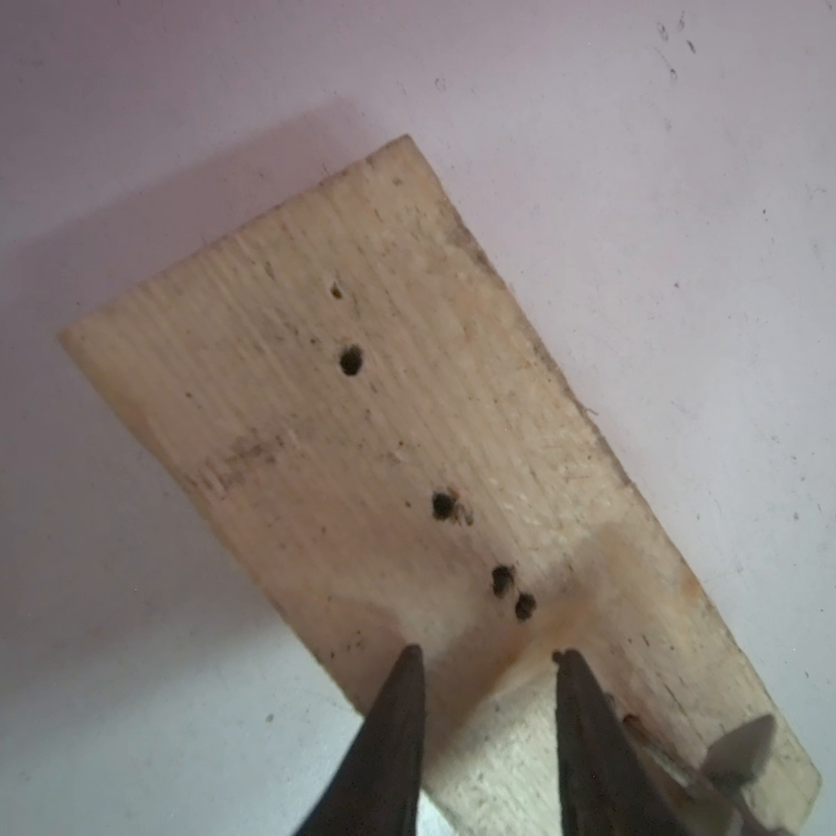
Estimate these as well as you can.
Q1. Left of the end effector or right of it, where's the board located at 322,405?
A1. left

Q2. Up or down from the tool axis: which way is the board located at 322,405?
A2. up

